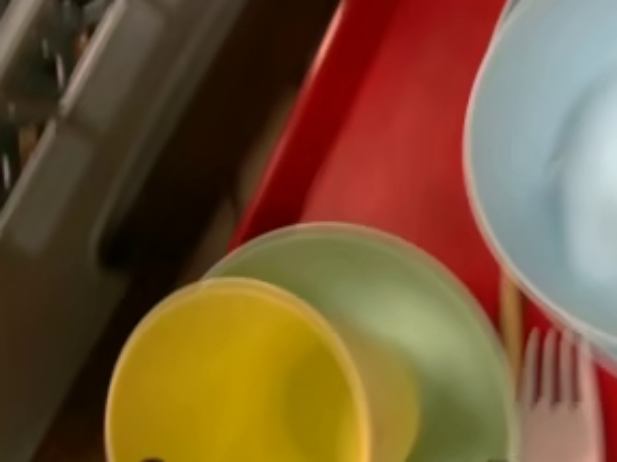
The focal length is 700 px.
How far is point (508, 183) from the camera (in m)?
0.226
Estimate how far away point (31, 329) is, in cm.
27.3
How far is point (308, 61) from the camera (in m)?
0.281
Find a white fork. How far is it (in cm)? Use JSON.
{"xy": [557, 392], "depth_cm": 22.1}
